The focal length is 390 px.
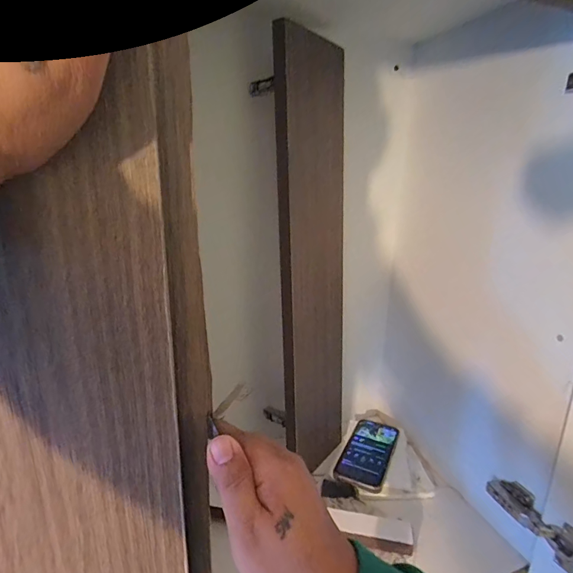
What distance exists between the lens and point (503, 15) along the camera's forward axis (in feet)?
1.555

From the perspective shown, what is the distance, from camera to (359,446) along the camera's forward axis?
27.31 inches

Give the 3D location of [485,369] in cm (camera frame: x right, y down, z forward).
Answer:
(29.4, 12.2, 57.6)

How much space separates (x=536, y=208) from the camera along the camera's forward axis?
501mm

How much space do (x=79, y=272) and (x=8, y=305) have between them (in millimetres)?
38

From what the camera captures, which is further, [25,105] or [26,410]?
[26,410]

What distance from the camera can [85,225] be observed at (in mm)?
207

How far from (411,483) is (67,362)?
0.599m

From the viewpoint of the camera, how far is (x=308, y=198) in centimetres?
56.4

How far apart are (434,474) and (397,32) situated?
2.426 feet

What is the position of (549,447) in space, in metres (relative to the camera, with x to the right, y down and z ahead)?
(0.330, 0.203, 0.490)

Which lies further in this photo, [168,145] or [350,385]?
[350,385]

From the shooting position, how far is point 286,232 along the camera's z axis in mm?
548

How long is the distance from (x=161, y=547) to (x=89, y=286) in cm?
19.7

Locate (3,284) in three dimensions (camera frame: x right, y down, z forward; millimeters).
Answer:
(-145, -1, 199)

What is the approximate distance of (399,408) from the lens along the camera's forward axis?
0.760m

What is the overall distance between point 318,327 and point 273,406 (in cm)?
18.3

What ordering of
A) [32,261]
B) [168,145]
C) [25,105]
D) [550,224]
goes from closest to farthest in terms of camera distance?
[25,105], [32,261], [168,145], [550,224]

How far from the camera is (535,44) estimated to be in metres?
0.443

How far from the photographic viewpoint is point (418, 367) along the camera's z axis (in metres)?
0.709

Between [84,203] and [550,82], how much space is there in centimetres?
49.3

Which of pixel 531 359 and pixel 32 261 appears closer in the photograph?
pixel 32 261

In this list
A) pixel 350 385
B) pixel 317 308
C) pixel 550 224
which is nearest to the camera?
pixel 550 224
